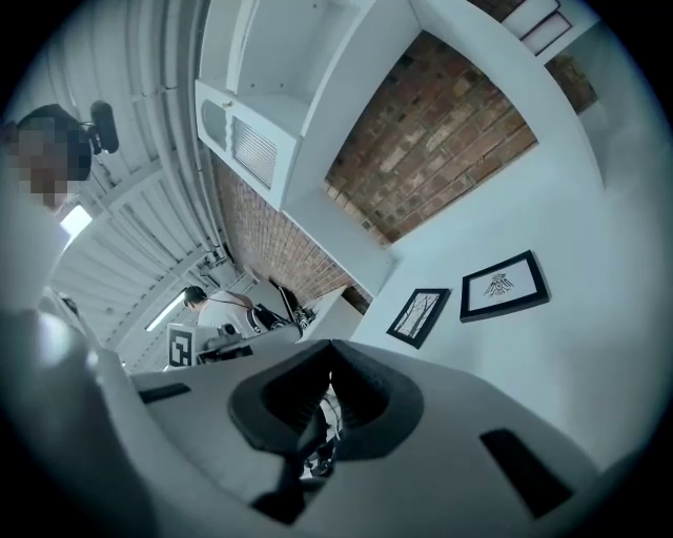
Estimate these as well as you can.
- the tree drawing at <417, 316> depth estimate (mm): 340
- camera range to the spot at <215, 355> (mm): 158
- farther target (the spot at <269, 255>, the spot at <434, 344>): spot at <269, 255>
